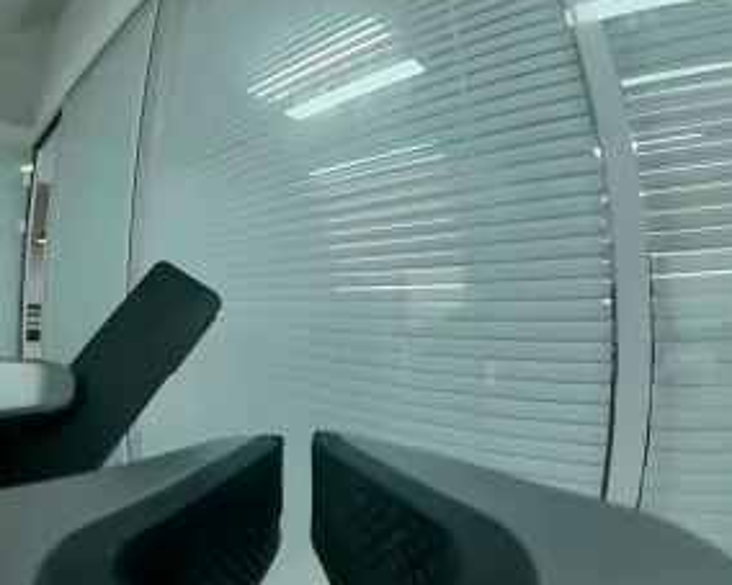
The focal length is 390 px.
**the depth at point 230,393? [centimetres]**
71.2

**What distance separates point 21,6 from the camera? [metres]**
1.651

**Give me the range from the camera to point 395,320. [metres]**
0.536

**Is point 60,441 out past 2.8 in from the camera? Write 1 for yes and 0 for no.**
1

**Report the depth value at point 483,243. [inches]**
18.6

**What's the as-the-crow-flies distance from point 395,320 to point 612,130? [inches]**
13.6

